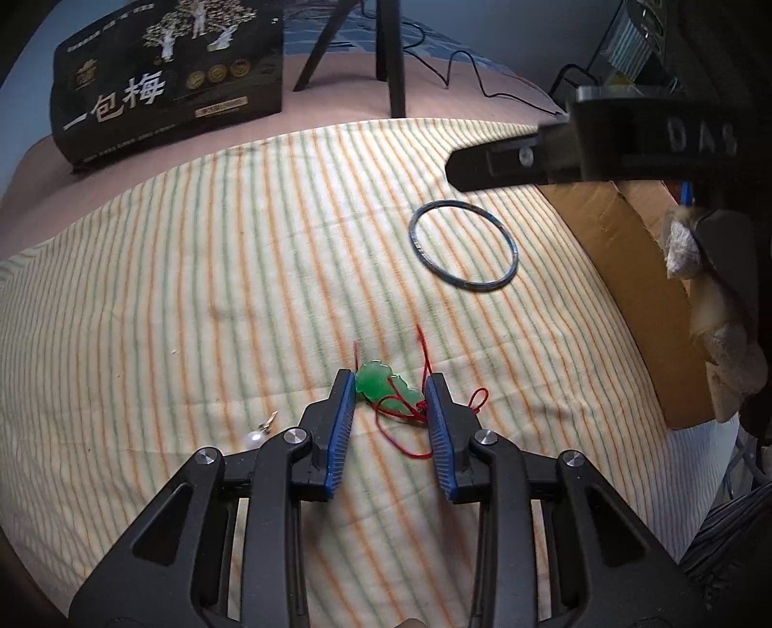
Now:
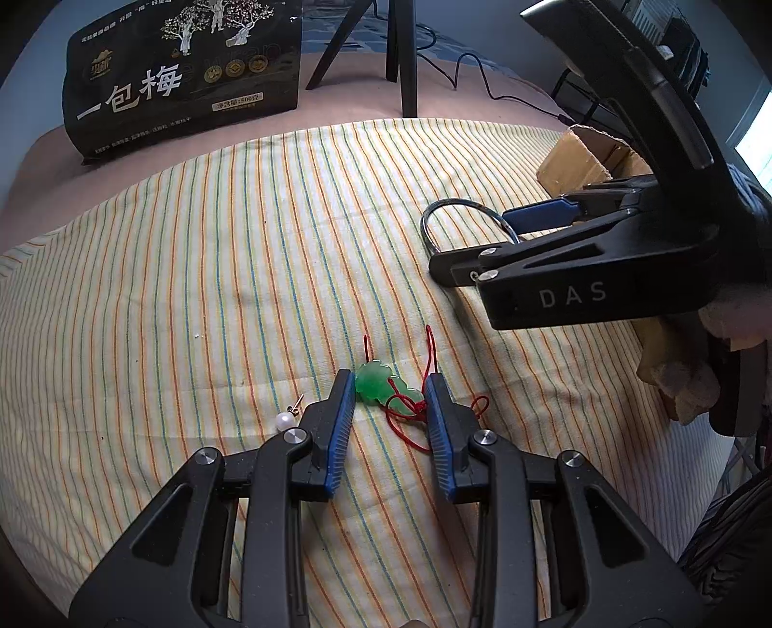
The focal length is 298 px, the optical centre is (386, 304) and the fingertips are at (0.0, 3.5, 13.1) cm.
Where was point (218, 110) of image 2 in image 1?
[202, 116]
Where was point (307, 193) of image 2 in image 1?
[285, 202]
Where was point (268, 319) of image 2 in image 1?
[242, 335]
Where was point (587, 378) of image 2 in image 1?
[579, 392]
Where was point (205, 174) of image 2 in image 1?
[186, 184]
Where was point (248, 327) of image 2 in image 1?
[223, 344]
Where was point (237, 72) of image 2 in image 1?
[219, 77]
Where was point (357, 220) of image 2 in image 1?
[336, 229]
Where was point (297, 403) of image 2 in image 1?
[269, 421]
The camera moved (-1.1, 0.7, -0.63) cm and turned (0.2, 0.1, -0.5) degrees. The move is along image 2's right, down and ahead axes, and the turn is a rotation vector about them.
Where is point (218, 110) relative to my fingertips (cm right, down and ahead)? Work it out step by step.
Match in image 1: (202, 116)
Lens distortion: too large to triangulate
Estimated depth ≈ 18.6 cm
Right of the camera ≈ -14.5 cm
Down from the camera ≈ -16.7 cm
Offset = (right, down, depth) - fingertips = (-14.5, -16.7, 18.6) - (0.0, 3.5, 13.1) = (-14.5, -20.2, 5.5) cm
Would the fingertips close on that exact spot? no
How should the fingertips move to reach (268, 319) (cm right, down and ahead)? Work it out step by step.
Match in image 1: (242, 335)
Lens distortion: too large to triangulate
Estimated depth ≈ 12.8 cm
Right of the camera ≈ -5.4 cm
Down from the camera ≈ 0.7 cm
Offset = (right, down, depth) - fingertips = (-5.4, 0.7, 12.8) - (0.0, 3.5, 13.1) = (-5.4, -2.8, -0.3) cm
Would the fingertips close on that exact spot? no
